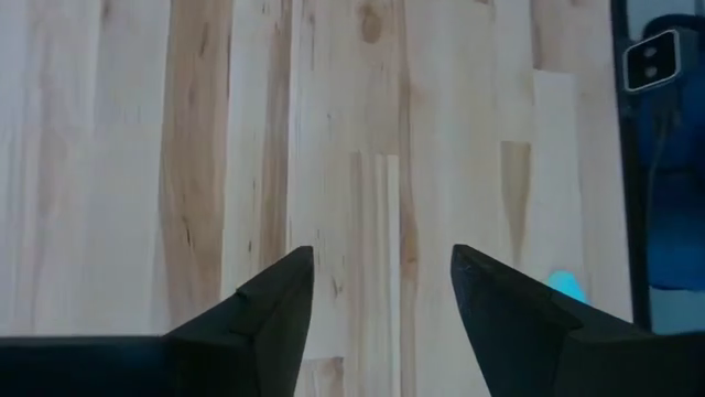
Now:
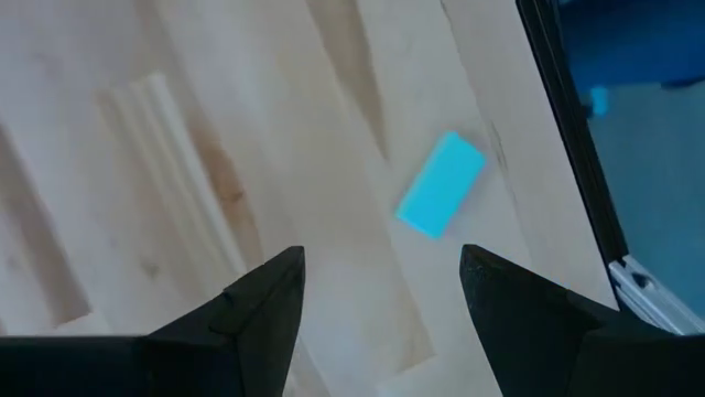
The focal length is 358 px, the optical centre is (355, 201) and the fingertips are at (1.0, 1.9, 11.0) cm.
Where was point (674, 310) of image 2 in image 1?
out of view
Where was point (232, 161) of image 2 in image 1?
[418, 232]
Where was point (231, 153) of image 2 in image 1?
[419, 226]
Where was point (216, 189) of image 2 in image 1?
[401, 249]
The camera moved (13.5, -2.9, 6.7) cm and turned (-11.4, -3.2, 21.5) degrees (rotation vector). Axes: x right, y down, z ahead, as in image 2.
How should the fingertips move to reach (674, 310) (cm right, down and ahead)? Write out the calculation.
In image 1: out of view, so can't triangulate
Estimated depth ≈ 23.7 cm
Right of the camera ≈ 21.5 cm
Down from the camera ≈ 7.3 cm
From the fingertips = (right, down, depth) − fingertips = (21.5, 7.3, 23.7) − (1.0, 1.9, 11.0) = (20.5, 5.4, 12.7) cm
Would the fingertips close on that exact spot? no
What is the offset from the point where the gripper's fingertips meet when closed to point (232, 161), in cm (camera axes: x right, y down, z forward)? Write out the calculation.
In image 1: (418, 232)
Lens distortion: small
Without the rotation = (418, 232) rotated by (11.4, 3.2, -21.5) degrees = (433, 132)
Disparity in x = 433 − 232 = 201 px
Pixels from centre = 433 − 355 = 78 px
Depth = (focal length × move right − pixels from centre × move ahead) / disparity = (358 × 13.5 − 78 × 6.7) / 201 = (4833 − 522.6) / 201 = 4310.4 / 201 = 21.4 cm
Right of the camera = (x − centre x) × depth / focal length = (232 − 355) × 21.4 / 358 = -7.4 cm
Down from the camera = (y − centre y) × depth / focal length = (161 − 201) × 21.4 / 358 = -2.4 cm
From the fingertips = (right, down, depth) − fingertips = (-7.4, -2.4, 21.4) − (1.0, 1.9, 11.0) = (-8.4, -4.3, 10.4) cm
Would the fingertips close on that exact spot? no
